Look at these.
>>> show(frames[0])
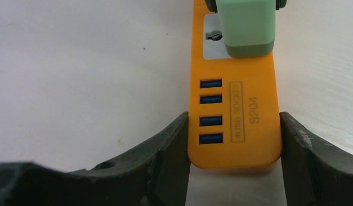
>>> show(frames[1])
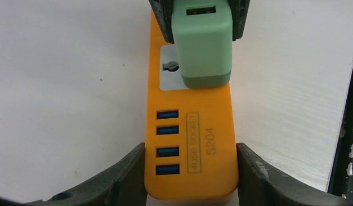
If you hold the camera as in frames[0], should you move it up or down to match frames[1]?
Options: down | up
up
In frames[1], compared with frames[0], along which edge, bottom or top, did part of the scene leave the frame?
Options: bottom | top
bottom
